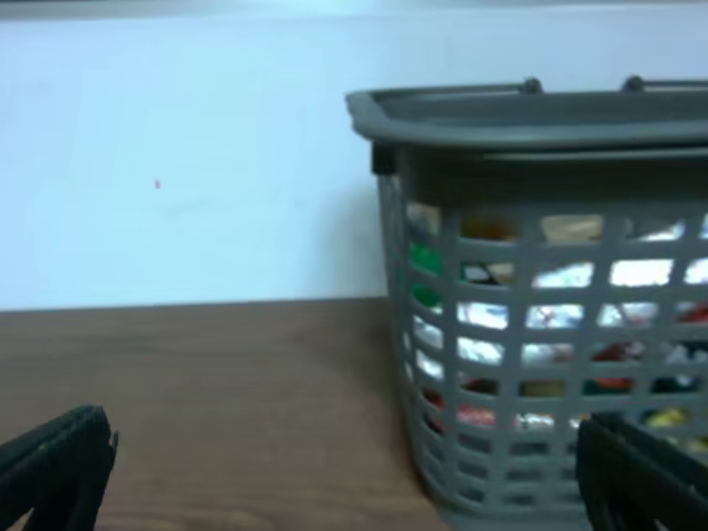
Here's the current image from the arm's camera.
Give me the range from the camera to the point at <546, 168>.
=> 196 millimetres
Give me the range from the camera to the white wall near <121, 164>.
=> 568 millimetres
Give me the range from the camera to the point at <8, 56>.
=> 514 millimetres
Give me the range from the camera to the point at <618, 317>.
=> 239 millimetres
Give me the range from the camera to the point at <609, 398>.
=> 263 millimetres
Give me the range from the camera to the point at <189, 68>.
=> 526 millimetres
